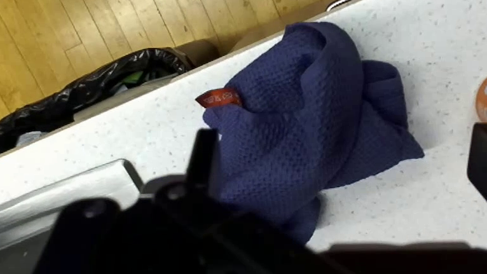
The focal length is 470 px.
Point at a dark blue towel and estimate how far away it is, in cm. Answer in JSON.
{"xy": [314, 135], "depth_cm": 30.9}
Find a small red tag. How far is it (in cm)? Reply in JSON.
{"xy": [220, 97], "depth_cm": 33.9}
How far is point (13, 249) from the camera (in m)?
0.415
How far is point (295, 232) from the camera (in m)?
0.393
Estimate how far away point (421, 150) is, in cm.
36.2
